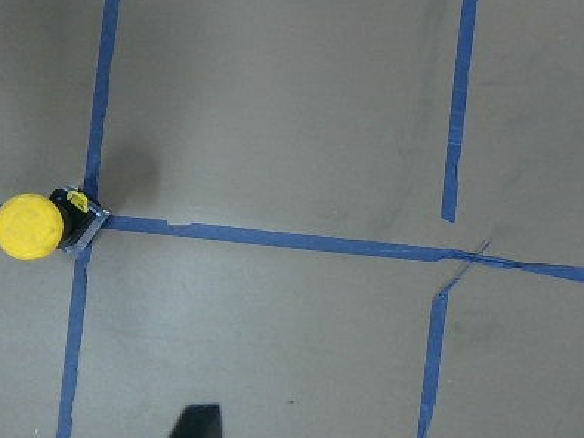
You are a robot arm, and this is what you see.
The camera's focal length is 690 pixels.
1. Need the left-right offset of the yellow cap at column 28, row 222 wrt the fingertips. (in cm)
21.3 cm left
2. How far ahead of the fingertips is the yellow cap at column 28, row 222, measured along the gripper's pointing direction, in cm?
23.7 cm
